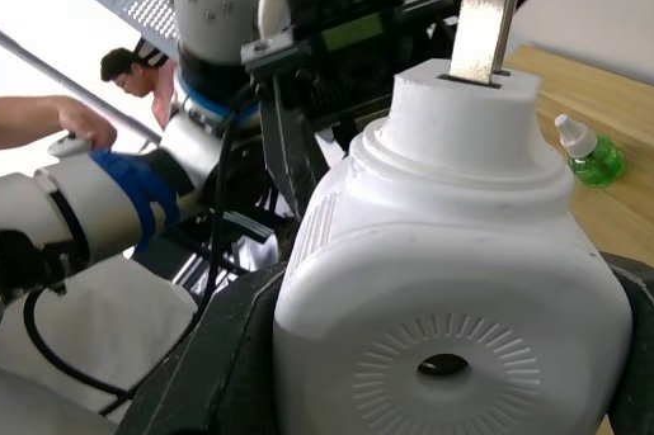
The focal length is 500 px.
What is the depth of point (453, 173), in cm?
7.1
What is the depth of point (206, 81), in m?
0.28
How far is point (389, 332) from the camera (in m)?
0.07
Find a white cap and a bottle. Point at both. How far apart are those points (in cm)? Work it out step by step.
White cap: pixel (577, 138), depth: about 44.2 cm
Bottle: pixel (597, 161), depth: about 46.4 cm
Difference across the image: about 3.3 cm
Depth difference = 46.4 - 44.2 = 2.2 cm
Distance = sqrt(difference across the image^2 + depth difference^2) = sqrt(3.3^2 + 2.2^2) = 4.0 cm
